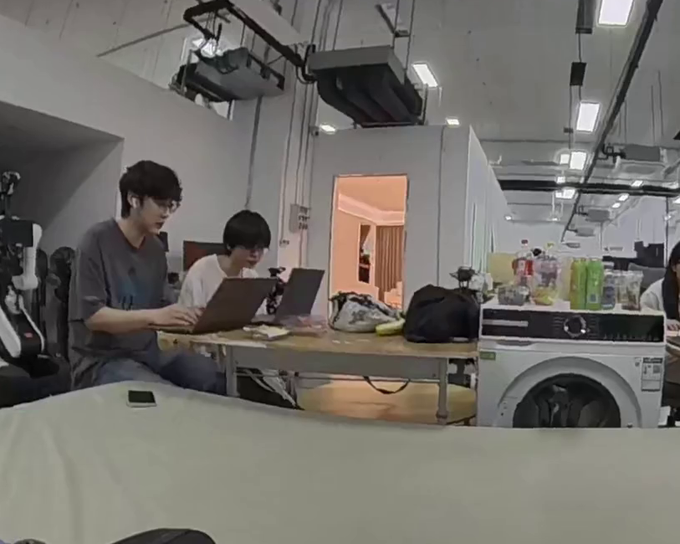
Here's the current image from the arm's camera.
How far is the point at (406, 480) from me, looking through this camera? Give it in m. Just the number.
Answer: 0.78
From the viewpoint of this shot, is the point at (644, 438) under 0.4 m away? Answer yes or no.
Answer: No
What distance separates the point at (644, 438) from the point at (250, 53)? Give it in m. Just the number.
Answer: 6.03
Estimate the real-world distance between the point at (406, 480) and the point at (381, 197). Give it in m. Just the number.
Answer: 6.40
Distance between the point at (520, 265) and the point at (264, 381) please
Give it in m. Just the number.
Answer: 1.10
Determine whether the point at (264, 381) is positioned at a distance of less than 1 m from the camera. Answer yes or no.
Answer: No
Which is further into the scene, the point at (250, 53) or the point at (520, 265)?
Answer: point at (250, 53)
